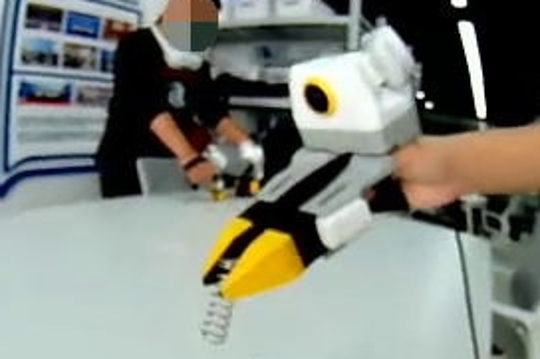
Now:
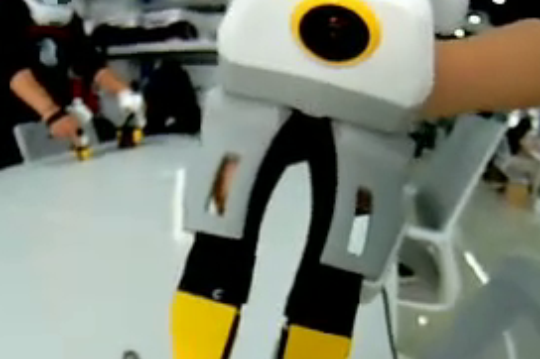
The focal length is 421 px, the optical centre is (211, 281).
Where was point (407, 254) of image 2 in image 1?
[499, 335]
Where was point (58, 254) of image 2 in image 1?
[179, 281]
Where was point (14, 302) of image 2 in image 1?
[136, 315]
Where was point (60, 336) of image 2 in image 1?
[180, 350]
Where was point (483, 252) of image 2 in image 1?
out of view
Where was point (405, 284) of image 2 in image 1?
out of view
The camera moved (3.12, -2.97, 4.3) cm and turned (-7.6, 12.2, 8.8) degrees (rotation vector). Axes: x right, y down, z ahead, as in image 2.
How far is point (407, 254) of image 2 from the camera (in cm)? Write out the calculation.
Same point in image 1: (499, 335)
Lens distortion: too large to triangulate
Depth by eye ≈ 126.8 cm
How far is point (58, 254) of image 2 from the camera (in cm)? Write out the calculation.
Same point in image 1: (179, 281)
Lens distortion: too large to triangulate
Depth by eye ≈ 62.1 cm
